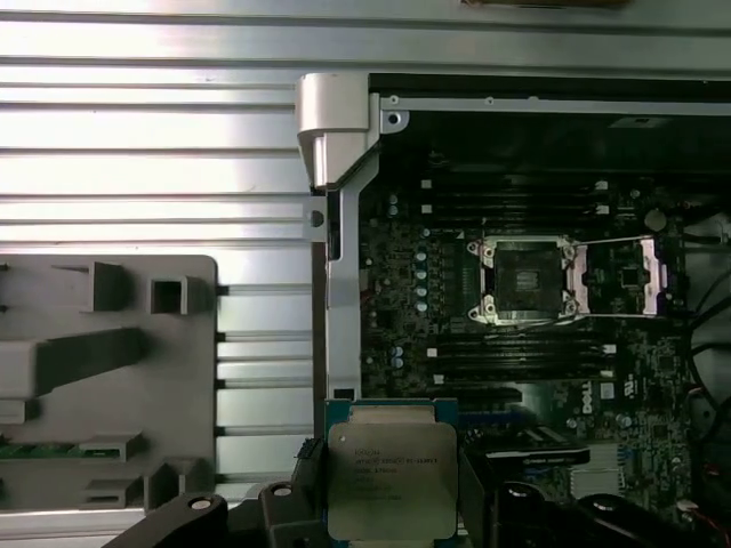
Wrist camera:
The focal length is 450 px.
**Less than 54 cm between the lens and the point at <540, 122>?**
Yes

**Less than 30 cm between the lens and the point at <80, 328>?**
No

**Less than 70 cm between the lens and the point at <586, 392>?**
Yes

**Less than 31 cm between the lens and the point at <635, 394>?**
No

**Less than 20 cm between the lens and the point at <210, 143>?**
No

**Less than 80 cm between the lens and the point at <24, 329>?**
Yes

